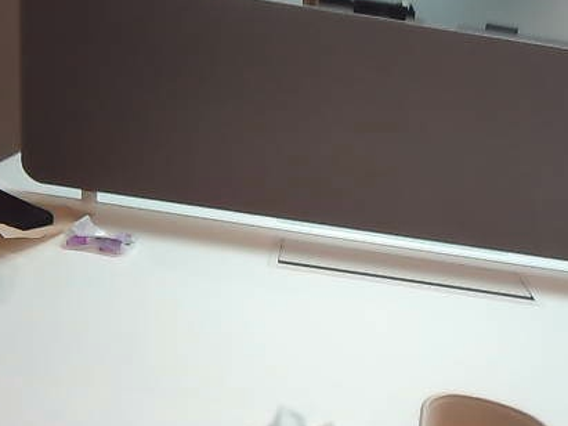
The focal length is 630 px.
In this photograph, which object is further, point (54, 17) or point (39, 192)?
point (39, 192)

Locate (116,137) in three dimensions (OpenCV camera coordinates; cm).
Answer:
(-25.2, -11.3, 97.1)

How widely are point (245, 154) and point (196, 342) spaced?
37.7 centimetres

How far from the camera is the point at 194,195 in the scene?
0.998 m

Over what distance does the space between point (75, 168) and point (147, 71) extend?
0.196m

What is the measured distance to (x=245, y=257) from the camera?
0.896 m

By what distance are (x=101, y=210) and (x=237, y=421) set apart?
0.545m

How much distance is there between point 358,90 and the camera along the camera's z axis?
0.915 metres

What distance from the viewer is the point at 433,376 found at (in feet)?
2.144

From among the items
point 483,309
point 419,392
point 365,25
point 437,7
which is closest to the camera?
point 419,392

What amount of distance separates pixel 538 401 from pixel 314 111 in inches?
19.92

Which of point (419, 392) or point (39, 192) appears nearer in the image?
point (419, 392)

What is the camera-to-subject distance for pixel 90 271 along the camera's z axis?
793 mm

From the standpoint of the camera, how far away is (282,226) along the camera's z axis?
40.78 inches

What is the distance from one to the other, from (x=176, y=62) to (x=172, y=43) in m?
0.027

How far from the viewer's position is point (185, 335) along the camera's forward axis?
0.677 m

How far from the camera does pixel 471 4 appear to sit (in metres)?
3.917

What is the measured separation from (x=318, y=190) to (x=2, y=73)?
2.081 metres

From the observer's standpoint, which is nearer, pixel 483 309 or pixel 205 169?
pixel 483 309

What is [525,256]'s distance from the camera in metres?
1.041

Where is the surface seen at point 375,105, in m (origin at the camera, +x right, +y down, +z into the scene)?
(0.134, -0.157, 0.920)

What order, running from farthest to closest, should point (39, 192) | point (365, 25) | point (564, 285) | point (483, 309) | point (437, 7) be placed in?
point (437, 7) → point (39, 192) → point (564, 285) → point (365, 25) → point (483, 309)

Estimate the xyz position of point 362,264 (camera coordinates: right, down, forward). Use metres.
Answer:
(0.117, 0.077, 0.922)
